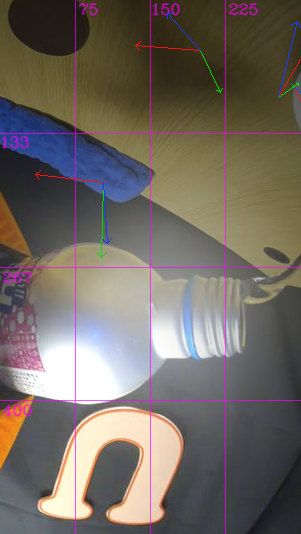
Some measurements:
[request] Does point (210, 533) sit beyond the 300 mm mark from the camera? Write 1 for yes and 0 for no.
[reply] 1
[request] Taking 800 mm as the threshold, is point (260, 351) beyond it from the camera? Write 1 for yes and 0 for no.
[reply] 0
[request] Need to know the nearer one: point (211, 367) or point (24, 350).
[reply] Point (24, 350)
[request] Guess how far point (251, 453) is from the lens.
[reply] Approx. 543 mm
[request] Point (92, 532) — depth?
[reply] Approx. 454 mm
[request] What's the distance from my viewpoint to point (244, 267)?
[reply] Approx. 589 mm
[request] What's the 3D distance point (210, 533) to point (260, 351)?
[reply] Approx. 553 mm
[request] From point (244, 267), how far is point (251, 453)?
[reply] Approx. 428 mm
